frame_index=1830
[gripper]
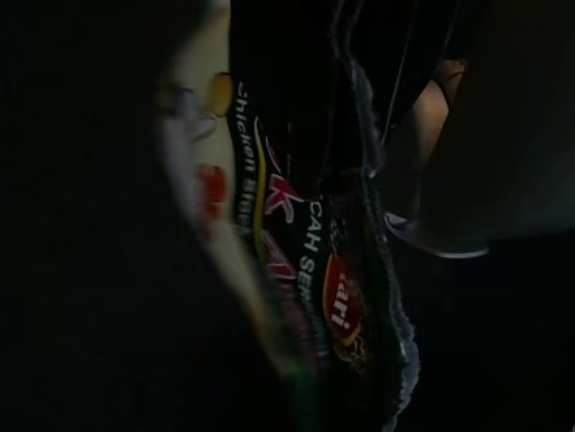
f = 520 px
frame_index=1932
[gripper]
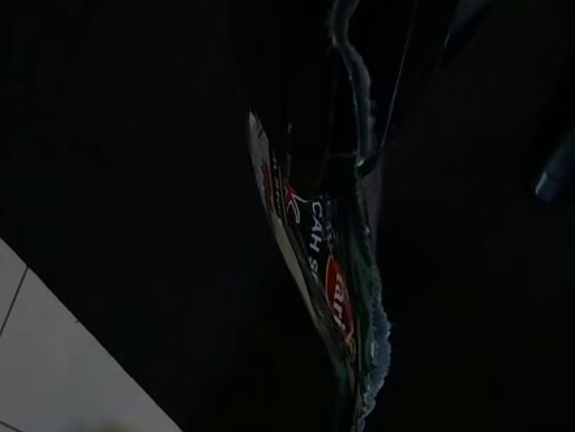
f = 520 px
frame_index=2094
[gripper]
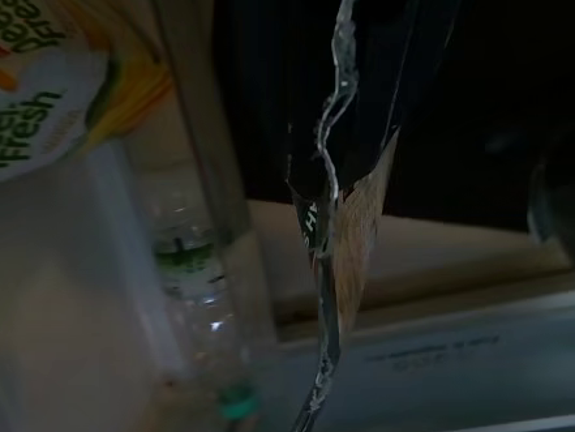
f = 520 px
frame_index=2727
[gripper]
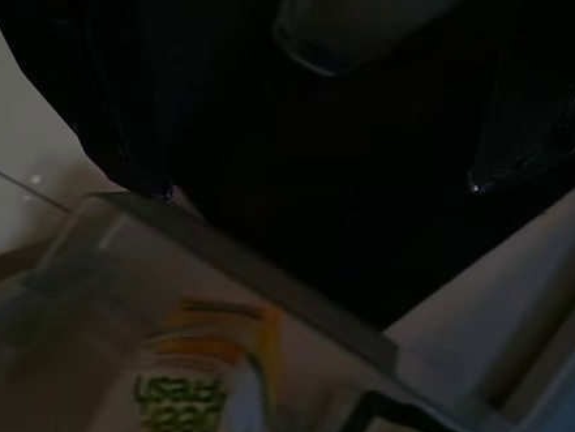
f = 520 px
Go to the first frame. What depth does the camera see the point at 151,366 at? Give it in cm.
around 65.5 centimeters

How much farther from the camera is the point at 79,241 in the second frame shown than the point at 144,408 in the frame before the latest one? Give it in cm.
29.7 centimeters

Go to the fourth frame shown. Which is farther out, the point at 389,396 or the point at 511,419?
the point at 511,419

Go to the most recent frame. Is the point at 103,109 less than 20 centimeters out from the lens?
yes

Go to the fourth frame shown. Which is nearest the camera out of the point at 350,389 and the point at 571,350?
the point at 350,389

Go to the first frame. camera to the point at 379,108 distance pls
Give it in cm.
around 7.5 centimeters

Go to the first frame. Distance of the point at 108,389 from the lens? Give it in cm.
around 65.6 centimeters

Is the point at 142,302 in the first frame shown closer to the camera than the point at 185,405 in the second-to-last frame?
no

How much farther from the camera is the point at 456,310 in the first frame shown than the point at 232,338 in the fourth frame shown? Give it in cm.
41.8 centimeters

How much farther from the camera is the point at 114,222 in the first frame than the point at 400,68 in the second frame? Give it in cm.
58.4 centimeters

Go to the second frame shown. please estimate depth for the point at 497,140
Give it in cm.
around 66.0 centimeters

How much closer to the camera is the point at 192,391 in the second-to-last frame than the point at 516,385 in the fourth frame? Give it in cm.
26.1 centimeters

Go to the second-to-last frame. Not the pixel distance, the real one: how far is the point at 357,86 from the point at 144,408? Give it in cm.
around 40.2 centimeters

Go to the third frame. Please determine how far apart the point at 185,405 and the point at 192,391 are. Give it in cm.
around 1.4 centimeters

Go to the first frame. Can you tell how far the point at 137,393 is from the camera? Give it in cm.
around 65.5 centimeters

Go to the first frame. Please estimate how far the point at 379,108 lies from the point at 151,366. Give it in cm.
around 64.4 centimeters

